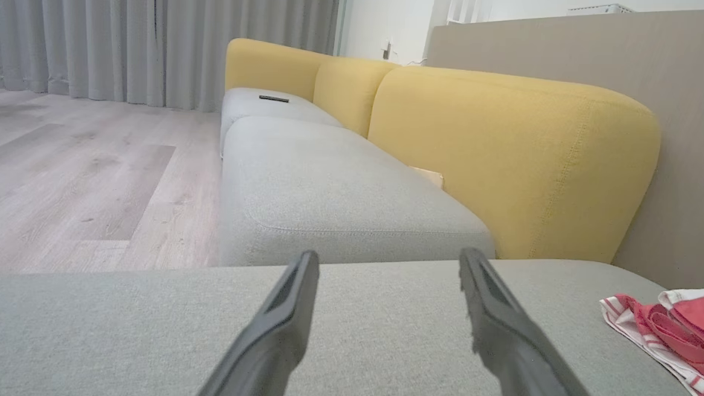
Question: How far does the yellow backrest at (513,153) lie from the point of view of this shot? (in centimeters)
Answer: 82.6

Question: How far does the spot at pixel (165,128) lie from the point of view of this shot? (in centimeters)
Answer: 268.0

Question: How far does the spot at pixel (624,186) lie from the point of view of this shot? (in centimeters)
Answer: 74.6

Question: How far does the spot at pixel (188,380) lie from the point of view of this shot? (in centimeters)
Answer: 25.7

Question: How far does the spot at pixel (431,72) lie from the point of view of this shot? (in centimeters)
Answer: 132.7

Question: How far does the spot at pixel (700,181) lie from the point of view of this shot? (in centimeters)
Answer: 69.7

